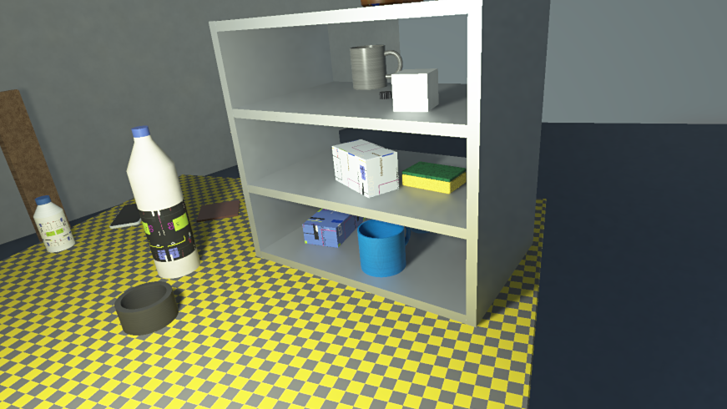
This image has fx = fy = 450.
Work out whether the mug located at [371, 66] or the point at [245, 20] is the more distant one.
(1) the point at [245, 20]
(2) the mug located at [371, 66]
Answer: 2
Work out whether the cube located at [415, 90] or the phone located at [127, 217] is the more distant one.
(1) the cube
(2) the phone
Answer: 2
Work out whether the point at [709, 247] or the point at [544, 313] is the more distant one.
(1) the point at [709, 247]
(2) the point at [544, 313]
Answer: 1
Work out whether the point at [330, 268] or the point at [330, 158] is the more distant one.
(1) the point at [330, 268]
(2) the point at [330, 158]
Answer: 2
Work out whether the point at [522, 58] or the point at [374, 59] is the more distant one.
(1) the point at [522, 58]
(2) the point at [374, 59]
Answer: 2
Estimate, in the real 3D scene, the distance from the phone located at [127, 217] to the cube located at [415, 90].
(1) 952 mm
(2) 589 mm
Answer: 1
